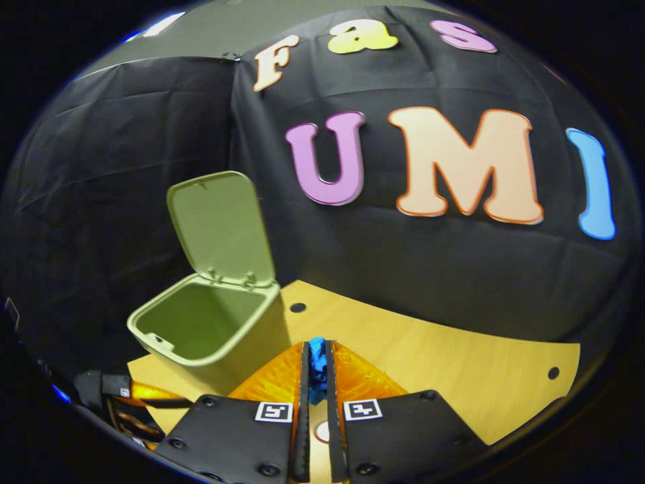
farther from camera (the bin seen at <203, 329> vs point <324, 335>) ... Point <324, 335>.
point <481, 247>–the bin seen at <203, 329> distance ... 0.580 meters.
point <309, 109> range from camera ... 0.518 meters.
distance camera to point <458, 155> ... 0.339 meters.
